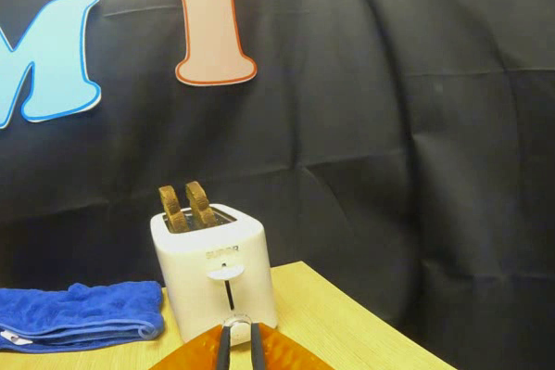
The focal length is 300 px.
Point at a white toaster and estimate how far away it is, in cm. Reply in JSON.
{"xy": [212, 258], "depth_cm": 29.3}
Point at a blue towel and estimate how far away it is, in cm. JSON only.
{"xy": [84, 318], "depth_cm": 35.1}
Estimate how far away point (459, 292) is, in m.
0.361
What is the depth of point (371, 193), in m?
0.508
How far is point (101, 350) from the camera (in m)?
0.316
